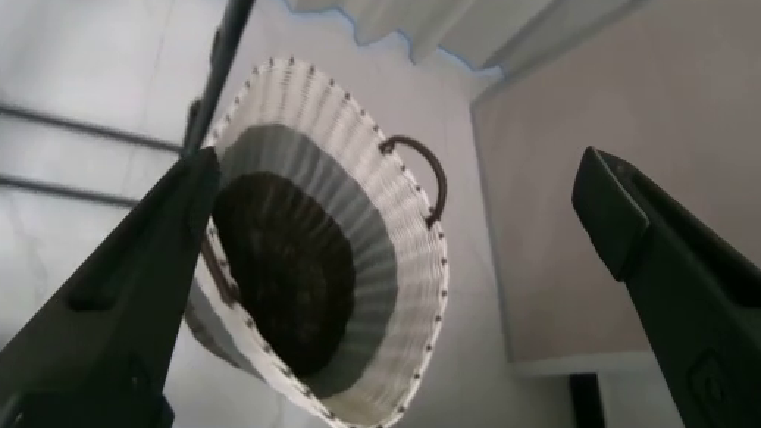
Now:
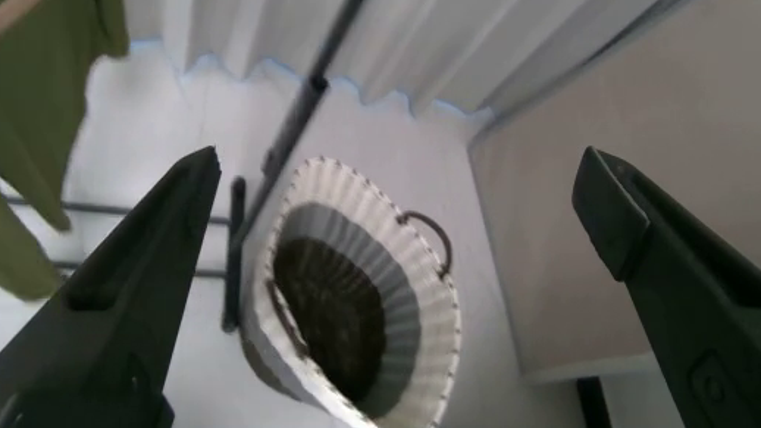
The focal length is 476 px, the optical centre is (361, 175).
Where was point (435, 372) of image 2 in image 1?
[409, 344]
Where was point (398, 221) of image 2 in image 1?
[381, 149]
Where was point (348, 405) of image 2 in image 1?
[287, 372]
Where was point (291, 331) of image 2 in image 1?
[218, 270]
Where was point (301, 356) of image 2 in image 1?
[230, 303]
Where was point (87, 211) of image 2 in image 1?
[3, 113]
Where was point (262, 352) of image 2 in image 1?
[193, 302]
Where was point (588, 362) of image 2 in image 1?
[585, 356]
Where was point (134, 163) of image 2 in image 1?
[72, 69]
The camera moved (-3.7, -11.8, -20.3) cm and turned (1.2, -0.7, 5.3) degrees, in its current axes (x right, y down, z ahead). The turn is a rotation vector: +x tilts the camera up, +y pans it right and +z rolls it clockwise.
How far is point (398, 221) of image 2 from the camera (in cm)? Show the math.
Same point in image 1: (381, 149)
Lens distortion: small
With the camera's turn undone = (381, 149) rotated by (-1.2, 0.7, -5.3) degrees = (385, 157)
Shift in y = 157 - 221 = -64 px
Pixels from centre = 157 - 175 = -18 px
Depth = (focal length * move down - pixels from centre * move ahead) / shift = (476 * (-11.8) - (-18) * (-20.3)) / (-64) = (-5616.8 - 365.4) / (-64) = -5982.2 / (-64) = 93.5 cm
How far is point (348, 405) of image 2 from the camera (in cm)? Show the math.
Same point in image 1: (287, 372)
Lens distortion: small
With the camera's turn undone = (287, 372) rotated by (-1.2, 0.7, -5.3) degrees = (311, 389)
Shift in x = 311 - 348 = -37 px
Pixels from centre = 311 - 361 = -50 px
Depth = (focal length * move right - pixels from centre * move ahead) / shift = (476 * (-3.7) - (-50) * (-20.3)) / (-37) = (-1761.2 - 1015) / (-37) = -2776.2 / (-37) = 75.0 cm
